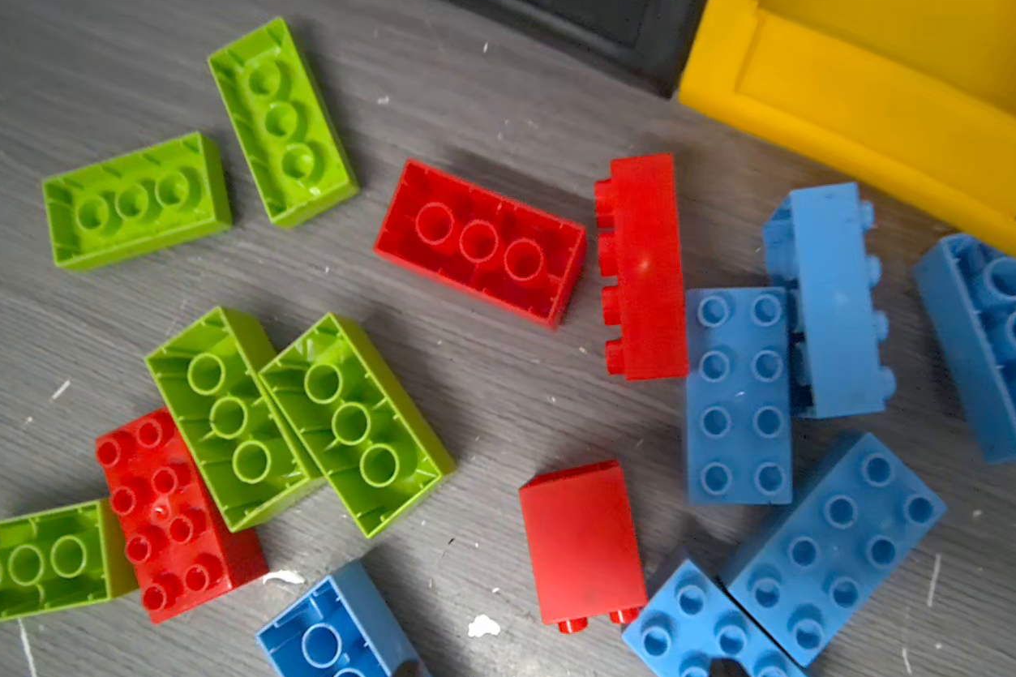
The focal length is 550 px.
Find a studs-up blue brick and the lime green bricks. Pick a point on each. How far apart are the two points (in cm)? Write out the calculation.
Studs-up blue brick: pixel (703, 635), depth ≈ 16.8 cm
Lime green bricks: pixel (348, 424), depth ≈ 18.2 cm
Difference in the image plane ≈ 12.9 cm
Depth difference = 18.2 − 16.8 = 1.4 cm
Total distance = √(difference in the image plane² + depth difference²) = √(12.9² + 1.4²) = 13.0 cm
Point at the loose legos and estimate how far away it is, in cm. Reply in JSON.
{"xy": [741, 393], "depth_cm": 16.9}
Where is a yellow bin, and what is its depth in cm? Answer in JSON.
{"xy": [879, 112], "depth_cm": 15.1}
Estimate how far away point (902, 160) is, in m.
0.15
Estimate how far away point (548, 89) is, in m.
0.20
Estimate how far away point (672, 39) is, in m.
0.15
